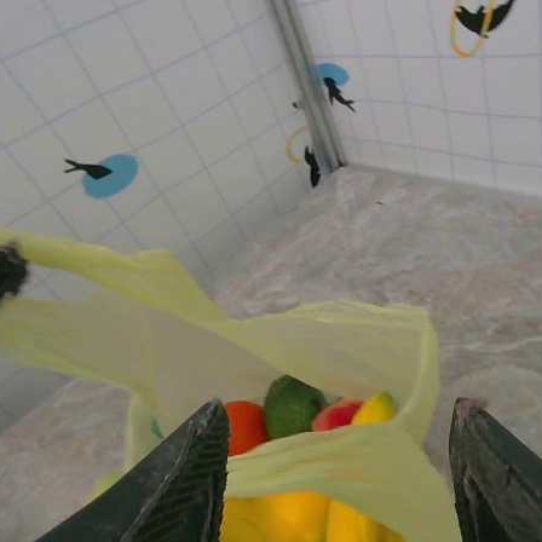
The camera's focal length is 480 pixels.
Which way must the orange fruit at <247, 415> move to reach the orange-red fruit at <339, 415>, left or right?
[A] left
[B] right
B
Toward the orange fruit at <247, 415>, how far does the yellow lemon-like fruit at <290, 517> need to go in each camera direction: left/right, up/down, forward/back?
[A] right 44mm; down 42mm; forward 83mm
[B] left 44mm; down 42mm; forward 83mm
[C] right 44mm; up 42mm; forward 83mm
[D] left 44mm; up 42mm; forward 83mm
D
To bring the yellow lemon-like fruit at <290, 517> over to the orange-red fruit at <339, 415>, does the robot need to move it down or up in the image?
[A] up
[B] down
A
